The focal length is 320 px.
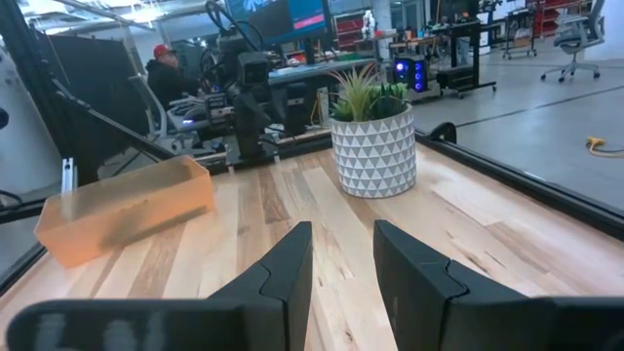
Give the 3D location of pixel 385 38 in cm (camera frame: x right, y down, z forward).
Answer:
(112.7, -215.4, 489.8)

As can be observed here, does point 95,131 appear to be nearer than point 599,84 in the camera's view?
Yes

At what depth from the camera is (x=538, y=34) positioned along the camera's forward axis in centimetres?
500.9

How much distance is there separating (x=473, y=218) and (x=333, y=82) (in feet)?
2.936

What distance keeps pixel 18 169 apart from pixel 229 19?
412.3 centimetres

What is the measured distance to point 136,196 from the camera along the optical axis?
0.624 metres

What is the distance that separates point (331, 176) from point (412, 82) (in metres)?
4.480

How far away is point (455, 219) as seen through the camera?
1.322 ft

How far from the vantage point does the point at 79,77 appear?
300.8cm

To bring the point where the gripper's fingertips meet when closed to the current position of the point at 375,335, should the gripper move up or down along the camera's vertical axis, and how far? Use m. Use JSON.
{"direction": "down", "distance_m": 0.117}

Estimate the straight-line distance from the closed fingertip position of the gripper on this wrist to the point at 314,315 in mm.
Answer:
223

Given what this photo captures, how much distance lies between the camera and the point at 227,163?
28.25 inches

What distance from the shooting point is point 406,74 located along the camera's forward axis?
467.5cm

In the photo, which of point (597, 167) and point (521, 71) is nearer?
point (597, 167)

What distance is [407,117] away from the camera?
0.463 metres

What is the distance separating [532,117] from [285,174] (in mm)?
3446

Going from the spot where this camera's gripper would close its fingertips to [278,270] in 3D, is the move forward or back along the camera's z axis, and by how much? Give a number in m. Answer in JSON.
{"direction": "back", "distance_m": 0.040}

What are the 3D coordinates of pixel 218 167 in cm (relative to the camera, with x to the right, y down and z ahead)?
(-21.7, -2.3, 72.9)

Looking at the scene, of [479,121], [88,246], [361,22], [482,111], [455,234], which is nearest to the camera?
[455,234]

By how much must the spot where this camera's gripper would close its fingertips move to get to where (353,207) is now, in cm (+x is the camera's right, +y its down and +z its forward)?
(5.1, 2.7, 37.3)

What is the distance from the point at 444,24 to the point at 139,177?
15.735 feet

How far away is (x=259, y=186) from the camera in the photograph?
24.34 inches

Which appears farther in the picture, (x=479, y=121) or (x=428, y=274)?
(x=479, y=121)

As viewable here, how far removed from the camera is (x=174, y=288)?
375mm

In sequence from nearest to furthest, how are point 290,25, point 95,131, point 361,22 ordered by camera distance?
point 95,131 → point 290,25 → point 361,22

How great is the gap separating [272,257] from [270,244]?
0.362 metres

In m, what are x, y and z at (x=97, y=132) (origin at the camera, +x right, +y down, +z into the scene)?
(-0.451, -0.094, 0.657)
